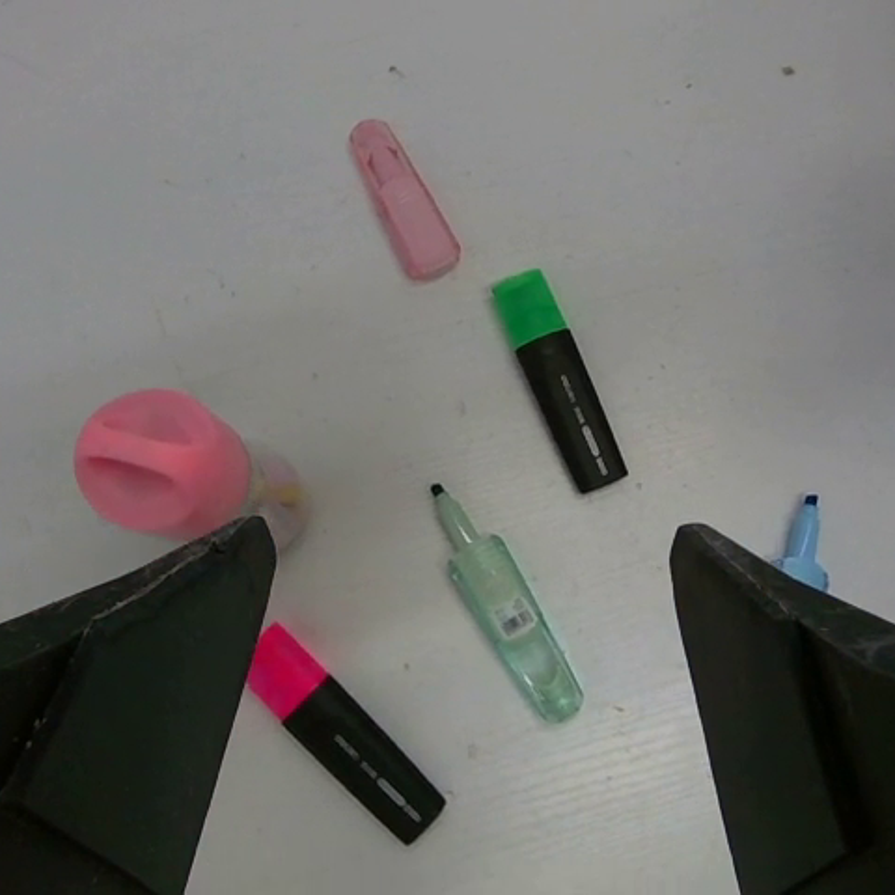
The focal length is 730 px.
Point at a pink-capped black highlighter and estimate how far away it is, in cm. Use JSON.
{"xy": [345, 733], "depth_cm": 29.7}
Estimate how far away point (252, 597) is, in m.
0.14
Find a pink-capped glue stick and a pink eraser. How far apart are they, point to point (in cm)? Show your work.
Pink-capped glue stick: pixel (165, 468), depth ≈ 19.7 cm
Pink eraser: pixel (401, 224), depth ≈ 34.3 cm
Difference across the image ≈ 12.1 cm
Depth difference = 34.3 - 19.7 = 14.6 cm
Total distance = √(difference across the image² + depth difference²) = √(12.1² + 14.6²) = 19.0 cm
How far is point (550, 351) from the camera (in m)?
0.33
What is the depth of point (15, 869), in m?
0.08
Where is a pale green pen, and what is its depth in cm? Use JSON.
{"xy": [513, 612], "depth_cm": 31.2}
